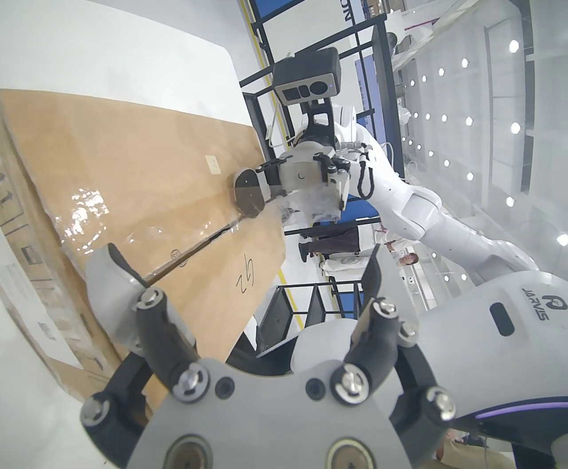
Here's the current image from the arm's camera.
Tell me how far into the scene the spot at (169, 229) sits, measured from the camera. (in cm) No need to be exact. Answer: About 16 centimetres.
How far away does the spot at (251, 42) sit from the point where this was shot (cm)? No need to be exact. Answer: Depth: 237 centimetres.
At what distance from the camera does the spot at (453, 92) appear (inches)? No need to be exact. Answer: 167 inches.
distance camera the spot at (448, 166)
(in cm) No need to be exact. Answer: The spot at (448, 166) sits about 469 centimetres away.
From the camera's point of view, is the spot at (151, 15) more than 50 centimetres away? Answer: yes
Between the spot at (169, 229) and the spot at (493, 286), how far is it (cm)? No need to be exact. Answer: About 56 centimetres.
